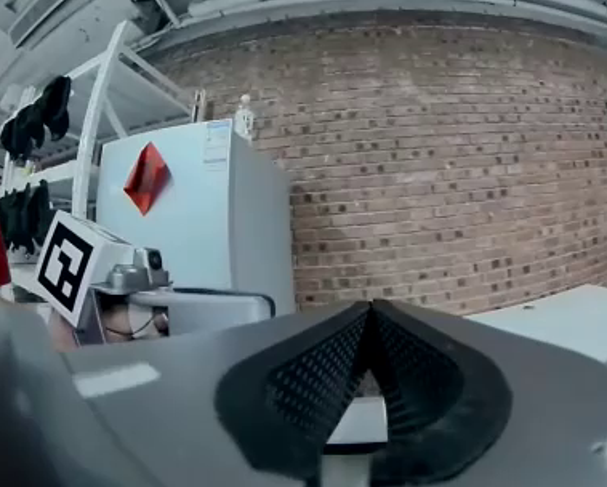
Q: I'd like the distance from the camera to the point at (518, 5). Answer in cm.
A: About 59.2 centimeters
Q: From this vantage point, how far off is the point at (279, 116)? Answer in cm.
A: About 116.1 centimeters
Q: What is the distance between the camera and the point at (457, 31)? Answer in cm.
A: About 85.2 centimeters
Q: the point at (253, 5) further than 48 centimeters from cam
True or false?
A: True
